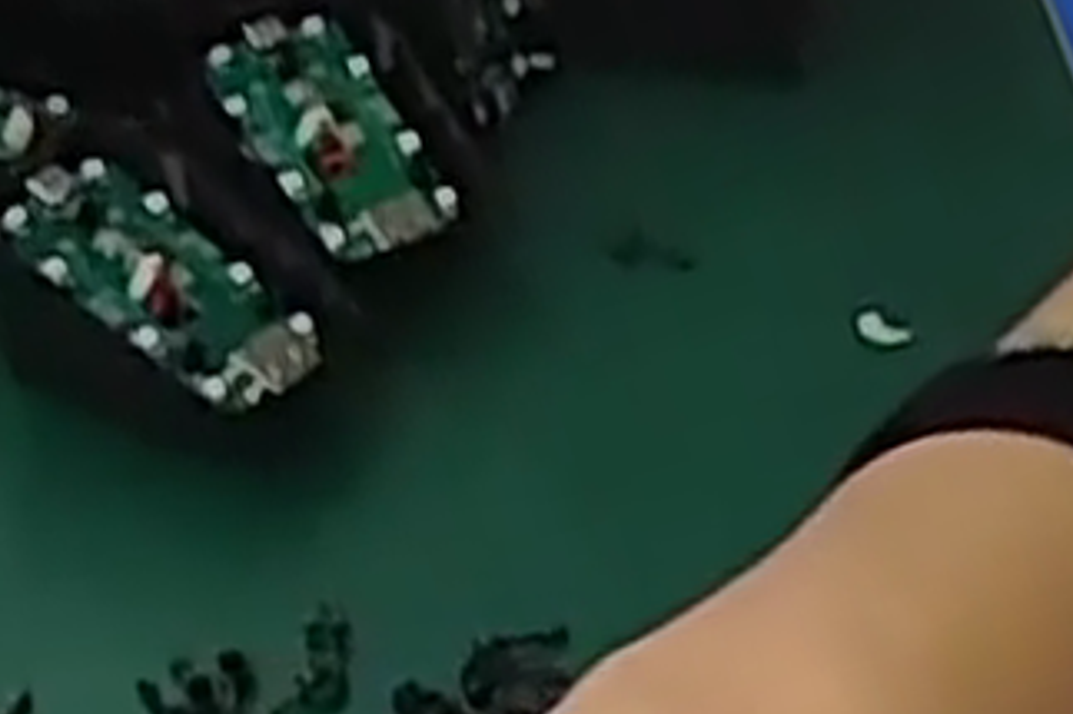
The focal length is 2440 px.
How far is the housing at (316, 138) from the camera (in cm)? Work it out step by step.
Endpoints: (252, 21), (402, 248)
Actual span: about 5.5 cm
Span in the image = sqrt((402 - 252)^2 + (248 - 21)^2) = 272 px
Depth = focal length * actual span / span in the image = 2440 * 5.5 / 272 = 49.3 cm
